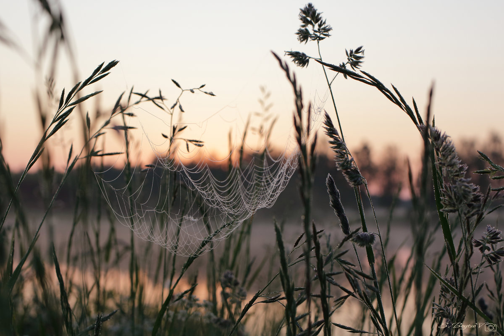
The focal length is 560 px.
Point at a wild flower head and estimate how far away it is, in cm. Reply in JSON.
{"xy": [455, 178], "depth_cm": 50.0}
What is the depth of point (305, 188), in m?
0.45
